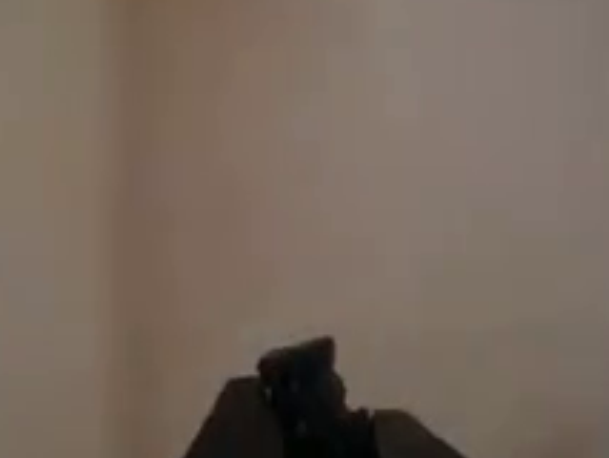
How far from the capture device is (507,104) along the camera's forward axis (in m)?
0.165

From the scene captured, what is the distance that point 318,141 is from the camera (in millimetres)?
166

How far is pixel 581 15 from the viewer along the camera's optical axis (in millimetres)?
167

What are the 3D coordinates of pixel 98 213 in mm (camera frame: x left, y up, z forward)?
(37, 3, 166)

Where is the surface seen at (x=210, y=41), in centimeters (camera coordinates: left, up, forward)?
(1.7, 3.4, 17.1)

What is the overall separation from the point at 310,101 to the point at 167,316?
0.150 ft

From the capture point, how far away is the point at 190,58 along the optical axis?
0.170 m

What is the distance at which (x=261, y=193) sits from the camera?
165 mm

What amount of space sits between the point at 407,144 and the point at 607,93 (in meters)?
0.036

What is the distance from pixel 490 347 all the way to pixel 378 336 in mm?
19

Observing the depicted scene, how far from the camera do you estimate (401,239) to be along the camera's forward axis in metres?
0.162

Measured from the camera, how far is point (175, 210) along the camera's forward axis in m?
0.165

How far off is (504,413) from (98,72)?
0.309 ft

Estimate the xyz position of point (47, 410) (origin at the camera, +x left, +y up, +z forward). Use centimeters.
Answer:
(4.5, -3.2, 16.0)

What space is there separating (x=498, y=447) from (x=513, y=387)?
1.0cm

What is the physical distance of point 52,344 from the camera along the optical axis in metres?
0.162

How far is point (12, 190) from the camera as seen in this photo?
16.8cm
